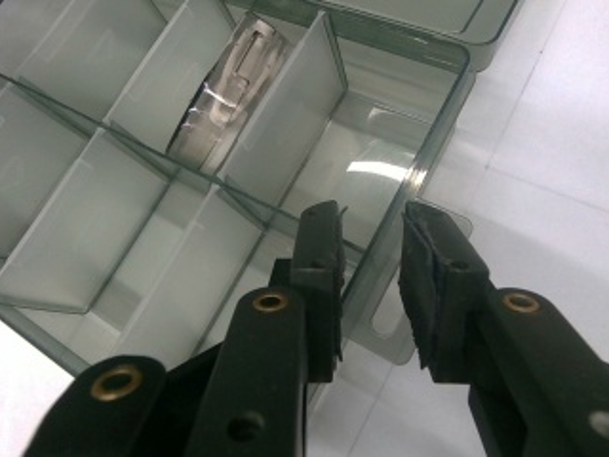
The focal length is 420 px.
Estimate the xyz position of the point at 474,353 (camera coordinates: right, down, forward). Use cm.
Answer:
(3.0, 2.2, 7.1)

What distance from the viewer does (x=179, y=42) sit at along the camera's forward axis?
14.9 centimetres

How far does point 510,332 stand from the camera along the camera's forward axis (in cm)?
6.1

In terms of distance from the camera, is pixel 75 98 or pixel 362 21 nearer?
pixel 362 21

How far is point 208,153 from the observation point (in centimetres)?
12.8

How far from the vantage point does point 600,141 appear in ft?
0.442

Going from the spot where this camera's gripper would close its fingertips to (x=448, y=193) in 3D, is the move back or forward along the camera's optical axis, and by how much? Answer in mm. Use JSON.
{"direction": "forward", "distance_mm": 33}

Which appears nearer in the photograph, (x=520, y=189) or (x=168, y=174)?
(x=520, y=189)

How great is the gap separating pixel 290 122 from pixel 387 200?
0.044m

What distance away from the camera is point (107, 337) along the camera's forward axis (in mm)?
163

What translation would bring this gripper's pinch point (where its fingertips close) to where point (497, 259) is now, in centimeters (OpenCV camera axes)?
(4.6, 0.4, 2.2)

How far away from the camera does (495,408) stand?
0.204 ft

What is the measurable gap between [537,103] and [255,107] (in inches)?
4.00

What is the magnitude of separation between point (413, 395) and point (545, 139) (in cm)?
9.9

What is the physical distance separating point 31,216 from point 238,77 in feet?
0.386

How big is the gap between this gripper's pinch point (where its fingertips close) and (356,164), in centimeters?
5.3

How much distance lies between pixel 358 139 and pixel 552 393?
0.399 ft

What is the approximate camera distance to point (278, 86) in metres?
0.125

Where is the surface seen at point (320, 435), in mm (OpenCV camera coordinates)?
(5, 66, 132)

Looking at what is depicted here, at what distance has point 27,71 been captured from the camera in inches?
6.23

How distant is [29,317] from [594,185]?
0.193m

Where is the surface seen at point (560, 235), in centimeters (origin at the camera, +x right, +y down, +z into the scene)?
(8.5, 0.2, 13.0)

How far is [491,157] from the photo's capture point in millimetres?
143

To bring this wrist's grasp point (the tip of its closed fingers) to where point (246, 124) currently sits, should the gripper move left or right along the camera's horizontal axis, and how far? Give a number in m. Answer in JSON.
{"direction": "left", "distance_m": 0.035}
